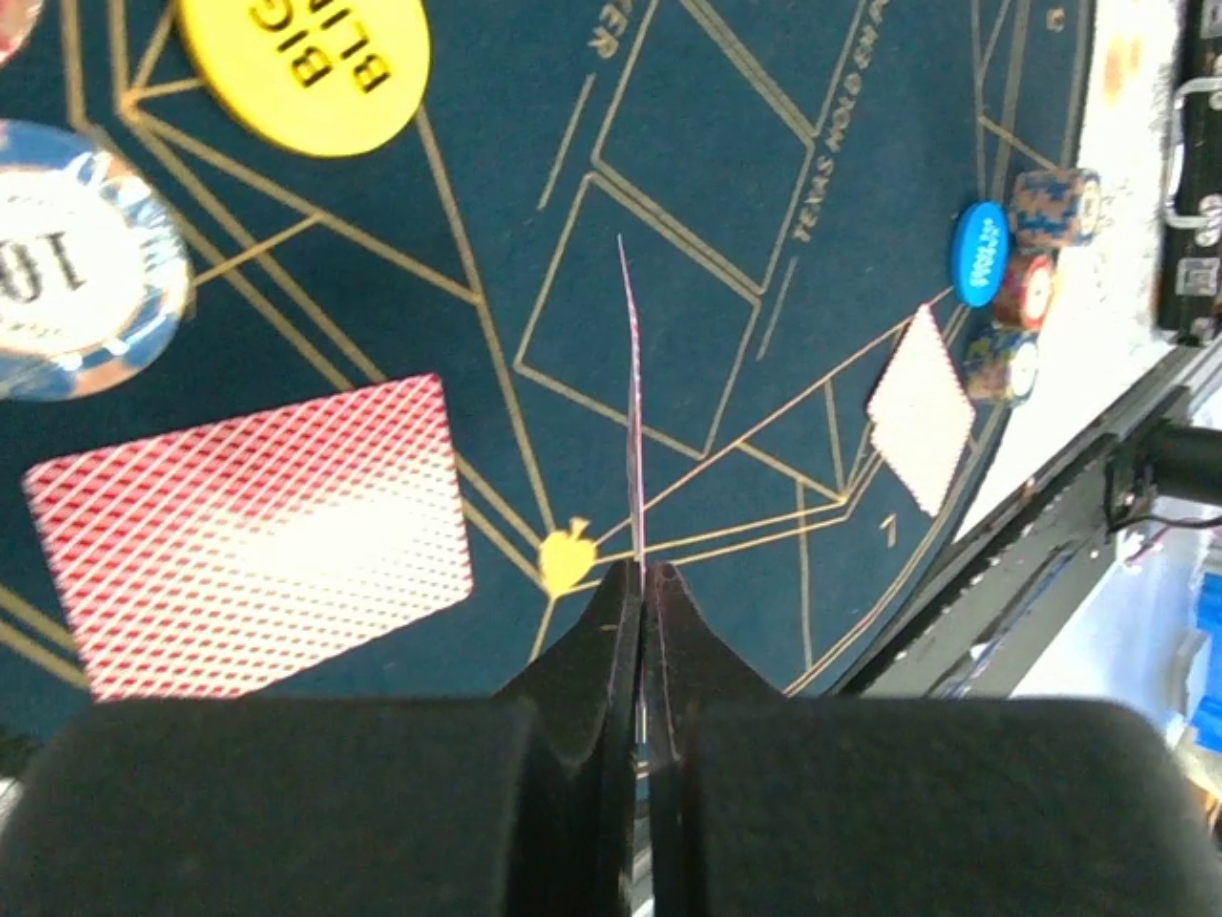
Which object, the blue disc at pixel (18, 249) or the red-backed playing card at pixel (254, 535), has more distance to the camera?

Probably the red-backed playing card.

